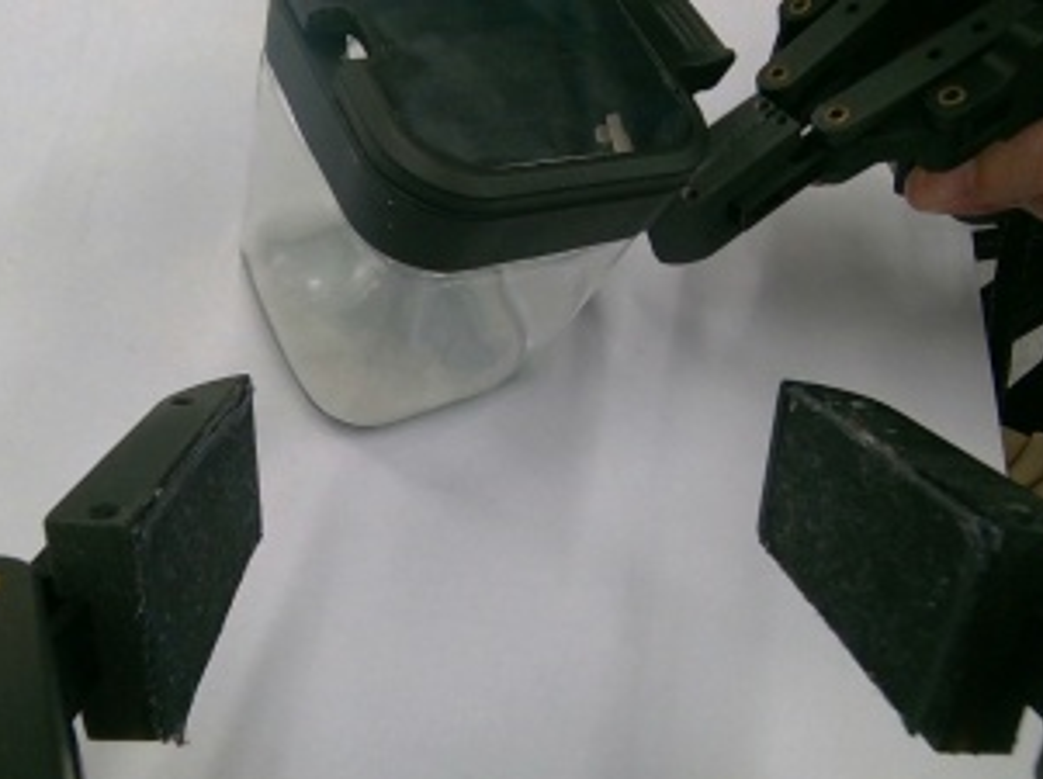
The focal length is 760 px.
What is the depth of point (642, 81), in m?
0.145
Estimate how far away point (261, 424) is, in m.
0.185
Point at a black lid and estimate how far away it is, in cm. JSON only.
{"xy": [500, 119], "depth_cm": 13.1}
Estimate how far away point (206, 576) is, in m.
0.085
